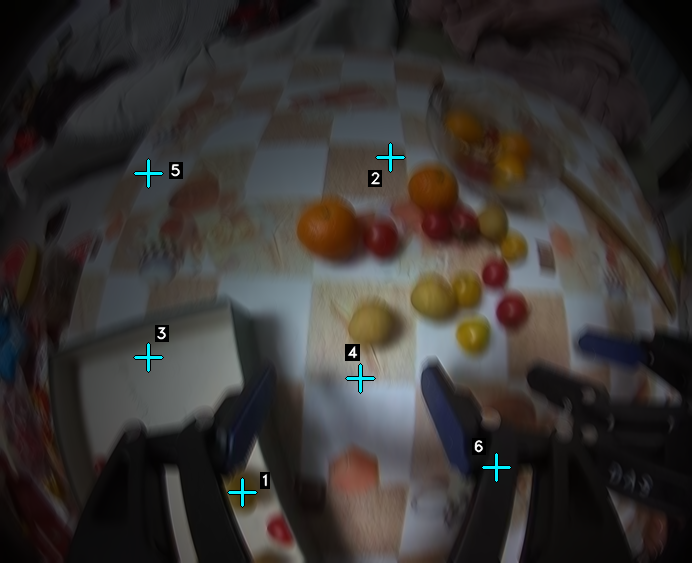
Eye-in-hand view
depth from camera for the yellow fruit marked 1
About 10.8 cm

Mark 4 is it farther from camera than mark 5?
No

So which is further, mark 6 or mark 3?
Mark 3

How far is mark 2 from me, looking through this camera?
About 20.2 cm

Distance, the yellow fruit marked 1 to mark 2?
About 25.9 cm

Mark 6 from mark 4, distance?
About 10.6 cm

